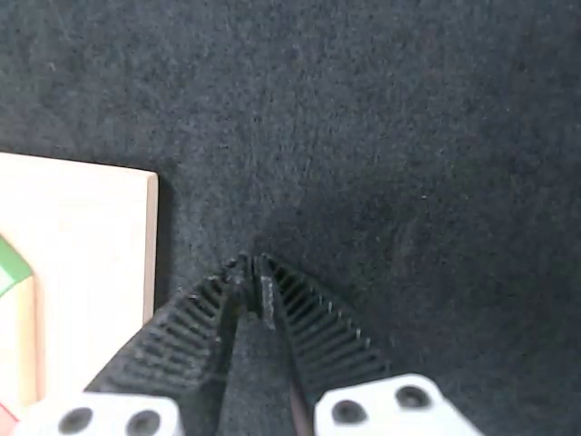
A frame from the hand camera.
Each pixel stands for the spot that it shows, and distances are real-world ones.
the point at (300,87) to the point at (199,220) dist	0.048 m
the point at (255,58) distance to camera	0.112 m
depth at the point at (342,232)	0.120 m
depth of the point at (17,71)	0.116 m
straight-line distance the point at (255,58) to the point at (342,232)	0.054 m
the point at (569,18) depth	0.105 m
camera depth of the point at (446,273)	0.121 m
